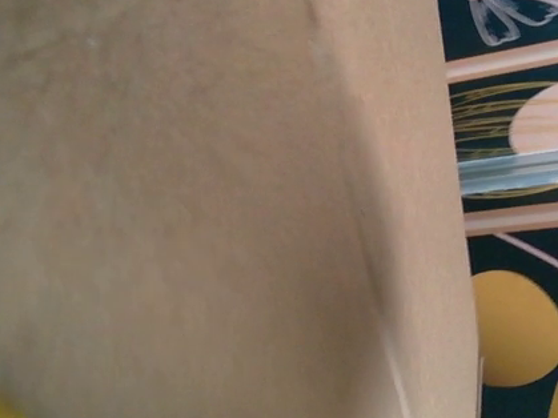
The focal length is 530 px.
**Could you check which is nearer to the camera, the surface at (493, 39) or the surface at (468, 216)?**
The surface at (493, 39).

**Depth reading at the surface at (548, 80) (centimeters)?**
69.4 cm.

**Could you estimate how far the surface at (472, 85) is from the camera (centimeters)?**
71.1 cm.

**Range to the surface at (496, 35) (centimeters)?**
62.8 cm.

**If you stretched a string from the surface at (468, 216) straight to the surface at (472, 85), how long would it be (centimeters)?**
25.4 cm.

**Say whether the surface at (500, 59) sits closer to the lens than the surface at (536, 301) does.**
Yes.

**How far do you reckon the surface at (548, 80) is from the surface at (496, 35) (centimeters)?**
12.4 cm.

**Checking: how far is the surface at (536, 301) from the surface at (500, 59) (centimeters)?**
36.9 cm.

